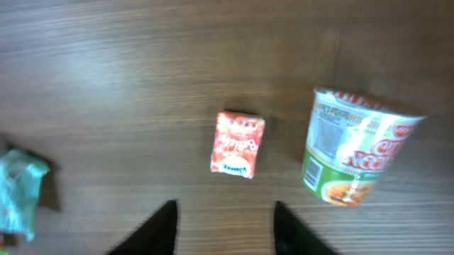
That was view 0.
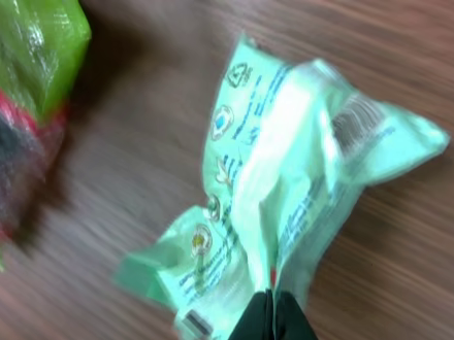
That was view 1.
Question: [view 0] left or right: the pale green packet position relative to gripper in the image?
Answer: left

